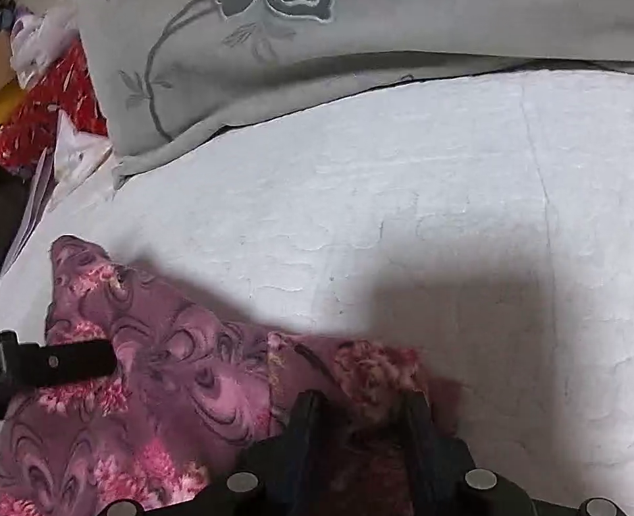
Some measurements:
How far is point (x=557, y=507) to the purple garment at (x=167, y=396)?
Approx. 124 millimeters

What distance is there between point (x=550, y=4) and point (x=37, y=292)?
Approx. 493 millimeters

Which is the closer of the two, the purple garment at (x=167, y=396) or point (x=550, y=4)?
The purple garment at (x=167, y=396)

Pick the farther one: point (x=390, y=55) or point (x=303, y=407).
Point (x=390, y=55)

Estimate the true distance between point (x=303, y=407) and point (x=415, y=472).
Approx. 37 millimeters

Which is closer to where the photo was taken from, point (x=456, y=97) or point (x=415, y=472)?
Point (x=415, y=472)

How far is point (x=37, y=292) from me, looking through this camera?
Approx. 350 millimeters

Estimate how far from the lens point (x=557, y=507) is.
Approx. 60 millimeters

